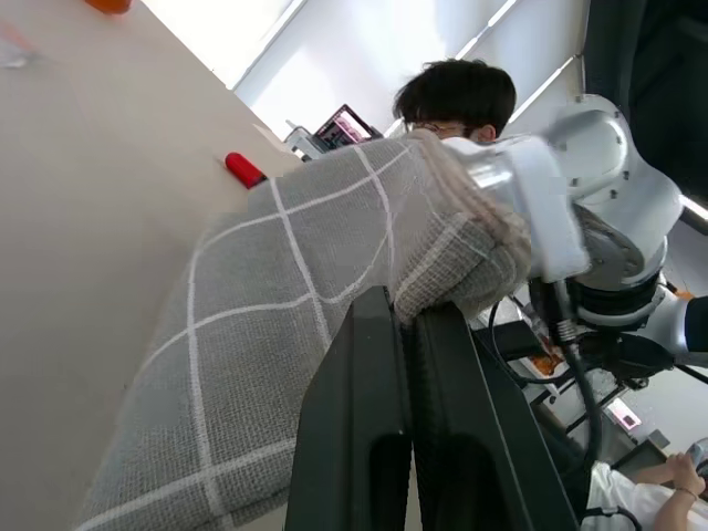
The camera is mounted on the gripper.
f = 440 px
So which is further, the person near (465, 95) or the plaid fabric near (277, 321)? Answer in JSON. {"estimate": "person"}
Given 20 centimetres, is the spot at pixel (503, 259) nearer the camera than that? Answer in JSON. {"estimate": true}
Roughly how far is the plaid fabric near (277, 321) from the person near (465, 95) in the actual scene (centimeters)? Answer in JSON. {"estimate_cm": 85.5}
How much more remote from the camera is the spot at pixel (670, 345) than the spot at pixel (636, 218) (centimeters)? Answer in JSON. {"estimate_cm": 7.6}
Depth reading at the spot at pixel (321, 309) (centimeters)? Answer in JSON. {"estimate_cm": 12.4}
How far away does the spot at pixel (449, 219) sit from the point where this was shot (centimeters)? Answer in JSON. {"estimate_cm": 7.3}
Distance of the spot at pixel (428, 229) from camera < 5 centimetres? Answer in JSON. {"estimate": false}
